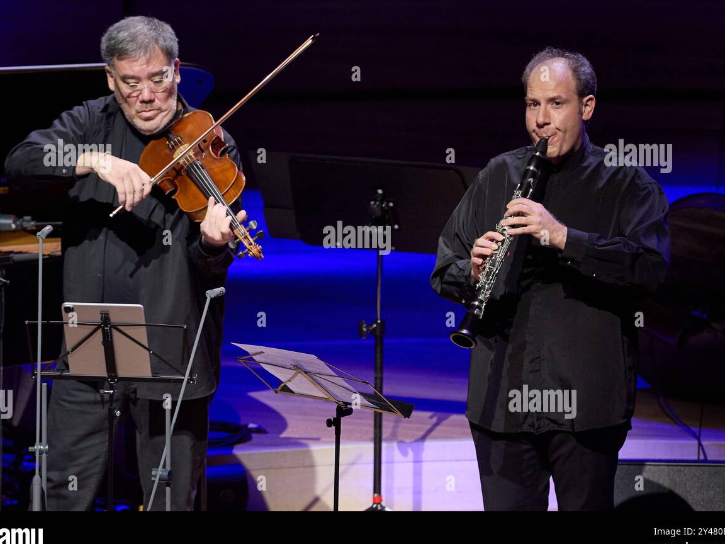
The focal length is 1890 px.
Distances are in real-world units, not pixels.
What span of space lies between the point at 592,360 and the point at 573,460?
0.23 meters

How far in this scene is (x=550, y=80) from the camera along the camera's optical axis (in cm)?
439

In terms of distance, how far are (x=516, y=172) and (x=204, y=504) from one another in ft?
6.08

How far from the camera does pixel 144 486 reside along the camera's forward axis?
16.2 ft

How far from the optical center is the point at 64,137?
16.4 feet

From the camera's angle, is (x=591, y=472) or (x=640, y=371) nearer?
(x=591, y=472)

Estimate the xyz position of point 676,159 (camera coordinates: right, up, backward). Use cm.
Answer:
(158, 57, -954)

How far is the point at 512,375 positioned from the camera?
4377 mm

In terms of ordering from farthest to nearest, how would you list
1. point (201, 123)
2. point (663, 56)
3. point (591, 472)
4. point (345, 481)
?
point (663, 56), point (345, 481), point (201, 123), point (591, 472)

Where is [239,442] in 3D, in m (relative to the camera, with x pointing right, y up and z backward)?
(-0.45, -0.62, -6.94)

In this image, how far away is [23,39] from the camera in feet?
32.7

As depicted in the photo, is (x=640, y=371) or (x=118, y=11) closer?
(x=640, y=371)

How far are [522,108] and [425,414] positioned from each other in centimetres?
298

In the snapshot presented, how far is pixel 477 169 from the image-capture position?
229 inches

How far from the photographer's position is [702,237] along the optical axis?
7347mm

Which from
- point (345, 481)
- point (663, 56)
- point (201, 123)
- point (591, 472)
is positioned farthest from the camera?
point (663, 56)

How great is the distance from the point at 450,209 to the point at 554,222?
1964mm

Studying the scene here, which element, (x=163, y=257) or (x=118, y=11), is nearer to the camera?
(x=163, y=257)

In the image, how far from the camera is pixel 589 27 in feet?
31.9

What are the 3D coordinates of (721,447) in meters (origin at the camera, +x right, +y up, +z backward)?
(1.28, -0.63, -6.77)

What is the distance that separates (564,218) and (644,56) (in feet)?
17.6

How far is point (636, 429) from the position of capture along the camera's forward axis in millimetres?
6993

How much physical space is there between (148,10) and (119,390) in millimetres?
5494
